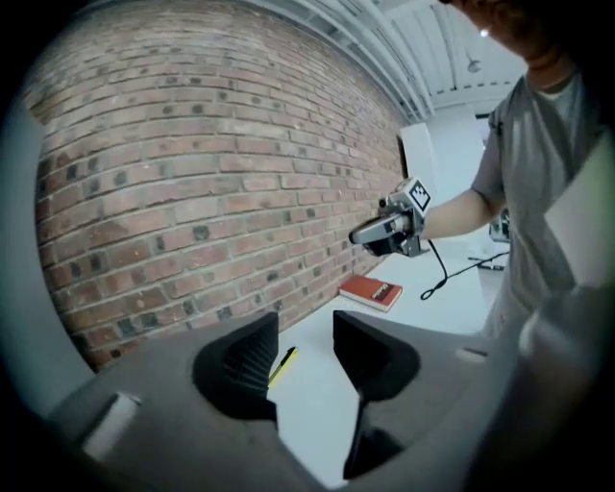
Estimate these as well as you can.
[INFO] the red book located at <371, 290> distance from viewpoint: 59cm
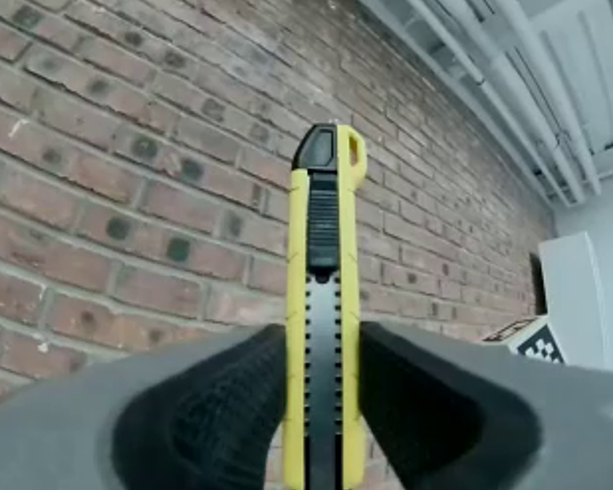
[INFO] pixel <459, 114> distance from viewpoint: 119cm
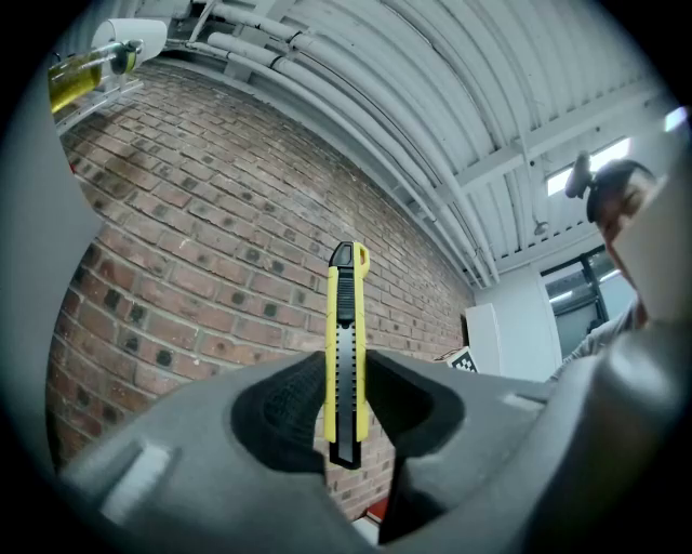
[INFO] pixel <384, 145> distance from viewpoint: 80cm
